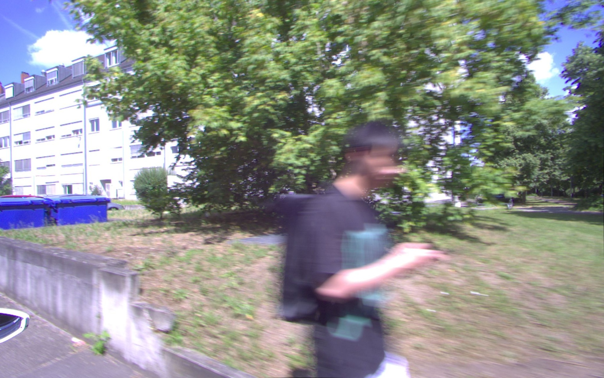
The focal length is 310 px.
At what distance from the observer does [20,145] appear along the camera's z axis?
124 feet

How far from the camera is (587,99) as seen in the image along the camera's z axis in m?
4.64

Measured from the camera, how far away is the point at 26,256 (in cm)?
399

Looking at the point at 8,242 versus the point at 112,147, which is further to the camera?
the point at 112,147

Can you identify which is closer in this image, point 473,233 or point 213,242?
point 213,242

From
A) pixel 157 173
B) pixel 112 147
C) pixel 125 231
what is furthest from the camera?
pixel 112 147

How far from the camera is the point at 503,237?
5.38 metres

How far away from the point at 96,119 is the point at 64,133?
5658 mm

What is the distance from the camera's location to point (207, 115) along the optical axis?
3.45 metres

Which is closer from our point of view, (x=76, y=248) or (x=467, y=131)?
(x=76, y=248)

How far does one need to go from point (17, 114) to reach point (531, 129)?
52134 millimetres

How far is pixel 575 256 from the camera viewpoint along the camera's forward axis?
442 cm

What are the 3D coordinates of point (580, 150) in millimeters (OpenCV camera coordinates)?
(14456, -2230, 16060)

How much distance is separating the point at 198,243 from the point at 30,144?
45026 millimetres

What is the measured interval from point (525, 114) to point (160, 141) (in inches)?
276

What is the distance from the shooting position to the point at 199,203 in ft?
22.5

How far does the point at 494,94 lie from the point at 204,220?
20.6 ft

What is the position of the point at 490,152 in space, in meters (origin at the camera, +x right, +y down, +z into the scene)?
(3.55, -0.76, 5.83)

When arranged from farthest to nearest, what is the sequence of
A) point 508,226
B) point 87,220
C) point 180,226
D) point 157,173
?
point 157,173 > point 87,220 > point 508,226 > point 180,226

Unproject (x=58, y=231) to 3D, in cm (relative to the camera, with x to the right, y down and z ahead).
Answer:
(-448, 65, 566)

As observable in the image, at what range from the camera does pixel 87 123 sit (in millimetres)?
31237

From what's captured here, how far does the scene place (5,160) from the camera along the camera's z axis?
3960 centimetres

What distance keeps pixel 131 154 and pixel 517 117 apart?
30148 millimetres
